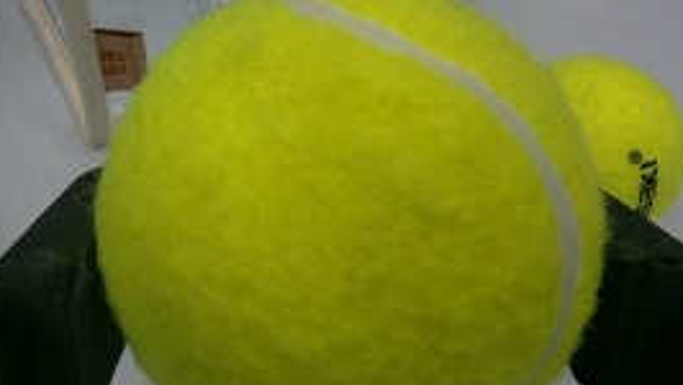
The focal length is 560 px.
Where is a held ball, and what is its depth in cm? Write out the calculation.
Pixel: (638, 145)
Edge pixels: (603, 57), (666, 209)
Size in pixels = √((666 - 603)² + (209 - 57)²) = 165 px
Physical size ≈ 5.2 cm
Distance from the camera = focal length · physical size / size in pixels = 560 · 5.2 / 165 = 17.6 cm
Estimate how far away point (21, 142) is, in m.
0.244
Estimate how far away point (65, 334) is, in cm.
6.8
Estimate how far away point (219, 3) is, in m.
0.295
